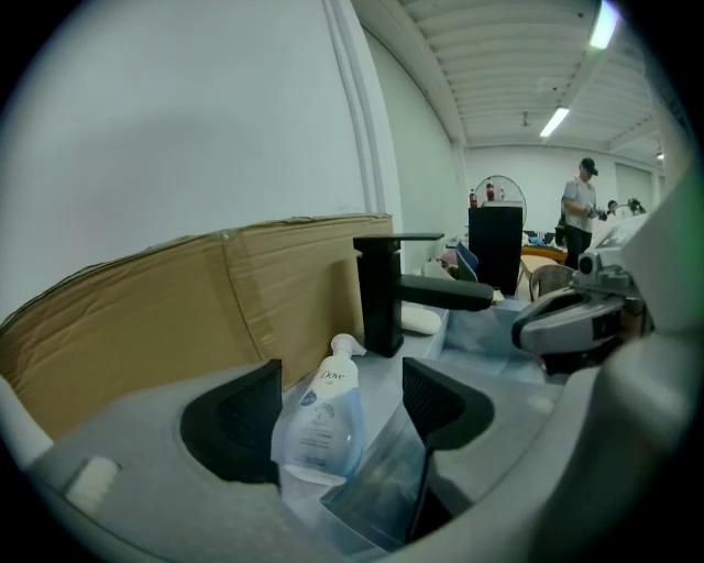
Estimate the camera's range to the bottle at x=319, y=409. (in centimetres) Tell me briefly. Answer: The distance between the lens and the bottle at x=319, y=409 is 11.6 centimetres.
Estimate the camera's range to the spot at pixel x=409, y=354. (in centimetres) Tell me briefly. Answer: The distance between the lens and the spot at pixel x=409, y=354 is 22.1 centimetres.
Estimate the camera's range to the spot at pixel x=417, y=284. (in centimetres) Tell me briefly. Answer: The distance between the lens and the spot at pixel x=417, y=284 is 17.8 centimetres.
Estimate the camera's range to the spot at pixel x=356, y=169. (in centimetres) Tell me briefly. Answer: The distance between the lens and the spot at pixel x=356, y=169 is 29.6 centimetres.
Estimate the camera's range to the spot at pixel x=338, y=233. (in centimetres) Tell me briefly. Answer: The distance between the lens and the spot at pixel x=338, y=233 is 22.8 centimetres.
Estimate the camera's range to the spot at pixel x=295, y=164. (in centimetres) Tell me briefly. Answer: The distance between the lens and the spot at pixel x=295, y=164 is 20.2 centimetres.
